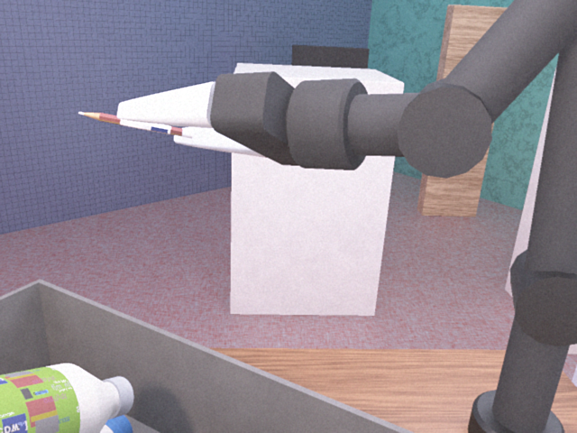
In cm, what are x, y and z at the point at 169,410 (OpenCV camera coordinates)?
(-11.1, 18.2, 47.9)

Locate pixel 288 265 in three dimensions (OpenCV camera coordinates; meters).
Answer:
(0.002, 0.195, 2.027)

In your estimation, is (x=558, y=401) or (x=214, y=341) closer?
(x=558, y=401)

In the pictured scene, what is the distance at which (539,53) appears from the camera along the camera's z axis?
352mm

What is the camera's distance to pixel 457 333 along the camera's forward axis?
205.1 centimetres

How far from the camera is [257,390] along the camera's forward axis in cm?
41.3

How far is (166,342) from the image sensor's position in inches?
17.78

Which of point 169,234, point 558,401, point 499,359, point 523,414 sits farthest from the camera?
point 169,234

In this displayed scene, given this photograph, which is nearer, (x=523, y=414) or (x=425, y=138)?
(x=425, y=138)

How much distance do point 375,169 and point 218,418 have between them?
154.3 cm

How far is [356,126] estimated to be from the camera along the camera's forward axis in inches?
15.58

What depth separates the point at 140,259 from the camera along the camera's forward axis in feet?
8.26

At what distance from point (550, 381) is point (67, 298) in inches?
18.08

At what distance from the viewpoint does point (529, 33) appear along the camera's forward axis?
34.8 cm

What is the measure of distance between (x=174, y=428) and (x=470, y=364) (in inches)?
14.17

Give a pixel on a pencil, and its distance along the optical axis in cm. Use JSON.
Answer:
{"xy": [159, 128], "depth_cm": 53.0}

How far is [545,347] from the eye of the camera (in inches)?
17.36

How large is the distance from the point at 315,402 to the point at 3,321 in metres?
0.32
